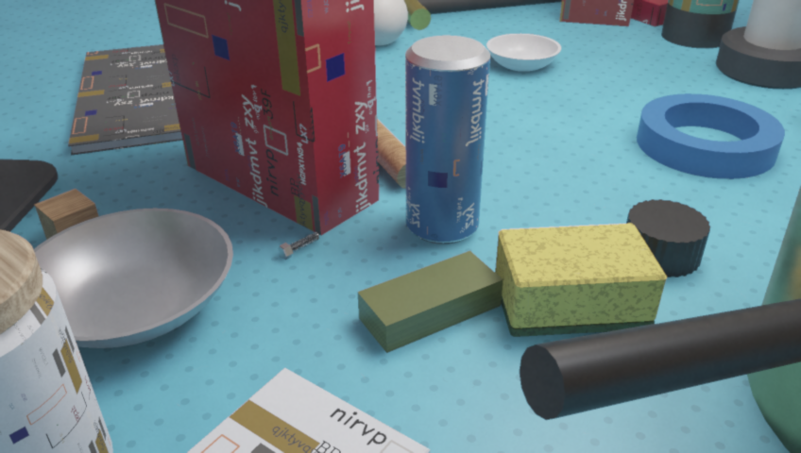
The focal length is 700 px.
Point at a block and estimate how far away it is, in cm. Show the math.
Pixel: (429, 300)
Edge pixels: (365, 325), (495, 273)
Size in the image = √((495 − 365)² + (325 − 273)²) = 140 px
Physical size ≈ 8.6 cm
Depth = focal length × physical size / size in the image = 700 × 8.6 / 140 = 43.0 cm
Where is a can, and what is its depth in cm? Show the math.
Pixel: (445, 136)
Edge pixels: (447, 36), (447, 243)
Size in the image = 243 − 36 = 207 px
Physical size ≈ 13.8 cm
Depth = focal length × physical size / size in the image = 700 × 13.8 / 207 = 46.7 cm
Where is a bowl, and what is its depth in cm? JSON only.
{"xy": [523, 50], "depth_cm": 78.9}
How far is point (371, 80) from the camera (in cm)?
48.3
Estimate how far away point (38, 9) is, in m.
0.949
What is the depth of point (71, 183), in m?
0.567
